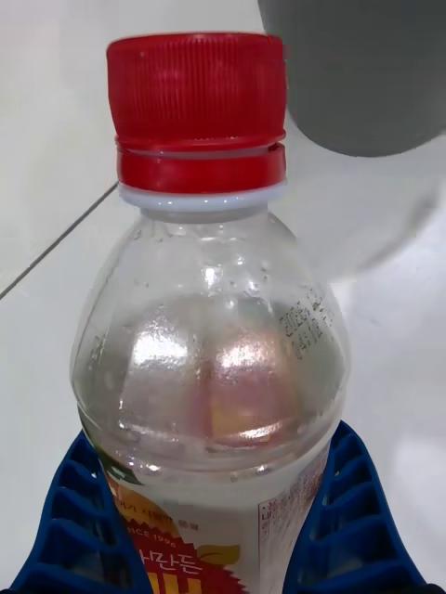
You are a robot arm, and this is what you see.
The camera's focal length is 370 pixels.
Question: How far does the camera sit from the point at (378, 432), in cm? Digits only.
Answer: 26.5

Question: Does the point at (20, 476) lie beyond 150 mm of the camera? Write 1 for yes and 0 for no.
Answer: 1

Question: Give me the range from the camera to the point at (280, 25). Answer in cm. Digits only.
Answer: 20.6

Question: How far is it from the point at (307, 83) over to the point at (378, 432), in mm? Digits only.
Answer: 247

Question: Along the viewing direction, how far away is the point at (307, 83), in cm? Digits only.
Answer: 23.9

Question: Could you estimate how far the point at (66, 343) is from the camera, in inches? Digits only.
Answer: 13.5

